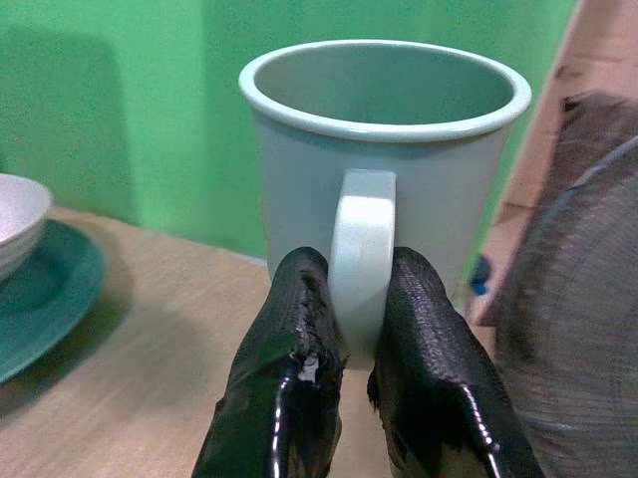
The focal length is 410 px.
Not the pixel distance, the real one: how far is point x=147, y=366 from point x=485, y=174 (inches)? Round it. Answer in JSON. -> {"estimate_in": 10}
Say the depth of point x=477, y=167. Measure in inches. Round it. Answer in JSON. -> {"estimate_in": 4}
Please tell me the depth of point x=485, y=174 as seen from the camera. Measure in inches. Round it. Answer in JSON. -> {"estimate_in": 4}
Camera-wise, point x=346, y=72 or point x=147, y=366, which is closer? Answer in JSON. -> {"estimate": "point x=346, y=72"}
How much is the distance from point x=346, y=72 to point x=477, y=167 (inches)? Round it. Answer in JSON. -> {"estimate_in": 3}
quick check: point x=290, y=255 or point x=17, y=190 closer to cam? Answer in JSON. -> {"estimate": "point x=290, y=255"}
